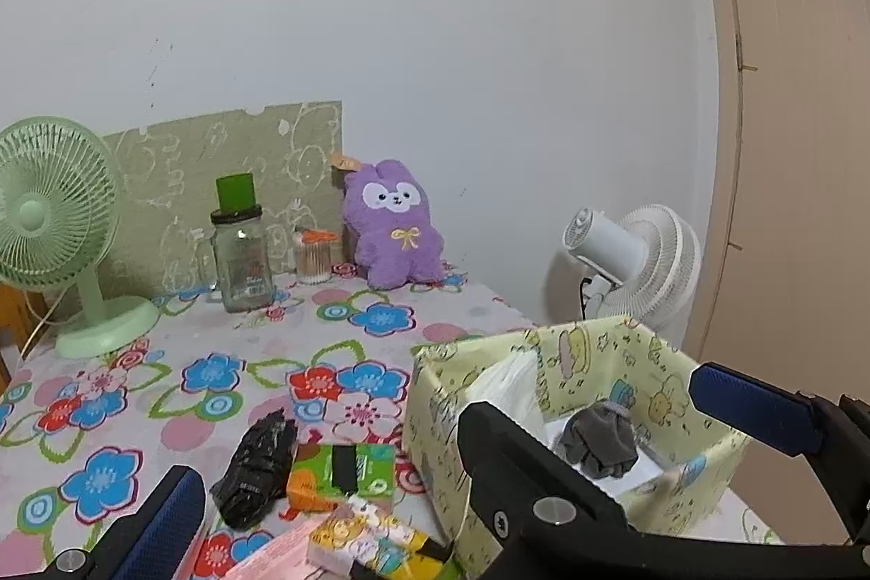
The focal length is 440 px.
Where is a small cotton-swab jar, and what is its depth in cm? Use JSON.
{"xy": [310, 245], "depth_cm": 63.5}
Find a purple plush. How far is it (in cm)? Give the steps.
Position in the image: (385, 204)
Endpoints: (355, 235), (430, 214)
Size in the image = sqrt((430 - 355)^2 + (235 - 214)^2) = 78 px
Physical size ≈ 11.9 cm
Depth = focal length * physical size / size in the image = 440 * 11.9 / 78 = 67.1 cm
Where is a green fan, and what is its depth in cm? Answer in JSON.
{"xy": [39, 206], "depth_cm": 35.8}
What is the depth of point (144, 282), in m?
0.658
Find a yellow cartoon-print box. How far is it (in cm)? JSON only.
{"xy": [593, 360], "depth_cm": 32.2}
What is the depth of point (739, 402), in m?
0.110
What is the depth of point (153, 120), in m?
0.545
